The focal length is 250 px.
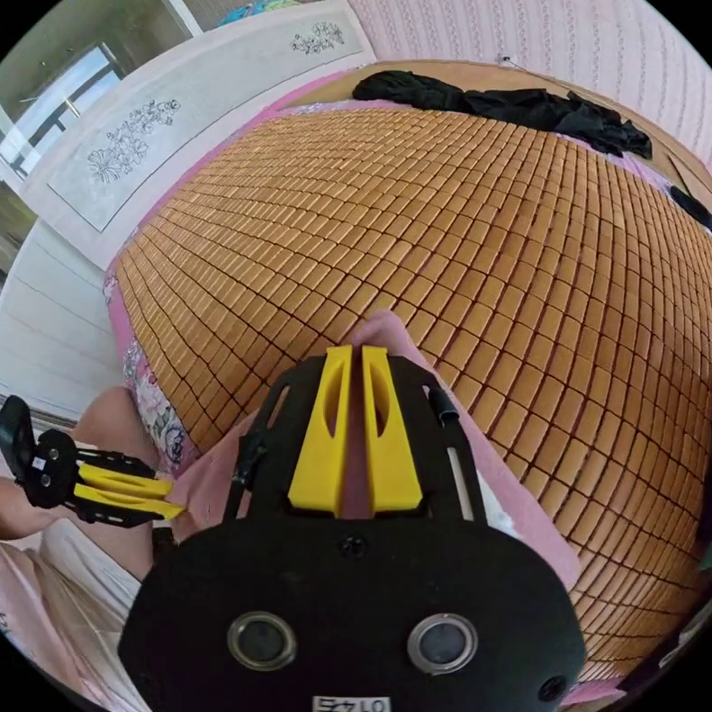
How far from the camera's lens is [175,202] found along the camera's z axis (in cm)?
60.4

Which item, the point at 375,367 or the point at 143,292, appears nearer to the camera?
the point at 375,367

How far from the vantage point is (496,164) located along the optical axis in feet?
1.022

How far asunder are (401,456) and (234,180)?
72.8 centimetres

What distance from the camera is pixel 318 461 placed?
6.9cm

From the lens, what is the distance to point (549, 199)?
26.4cm

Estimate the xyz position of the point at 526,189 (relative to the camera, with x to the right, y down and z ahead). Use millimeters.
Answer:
(258, -249, 281)

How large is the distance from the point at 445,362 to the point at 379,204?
0.249m

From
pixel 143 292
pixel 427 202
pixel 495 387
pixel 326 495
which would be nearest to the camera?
pixel 326 495

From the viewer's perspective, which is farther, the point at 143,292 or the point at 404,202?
the point at 143,292

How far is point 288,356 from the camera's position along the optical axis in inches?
10.50

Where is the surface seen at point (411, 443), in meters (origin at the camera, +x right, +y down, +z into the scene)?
(0.017, 0.026, 0.073)

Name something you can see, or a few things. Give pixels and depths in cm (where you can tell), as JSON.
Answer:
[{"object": "black garment", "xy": [506, 105]}, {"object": "bamboo mat", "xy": [462, 267], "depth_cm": 25.6}]

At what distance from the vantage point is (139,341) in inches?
14.62

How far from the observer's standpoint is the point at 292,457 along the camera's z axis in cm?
6.9

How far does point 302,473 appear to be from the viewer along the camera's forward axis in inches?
2.59

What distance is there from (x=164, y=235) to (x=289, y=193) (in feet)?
1.345

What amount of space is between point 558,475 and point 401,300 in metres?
0.229
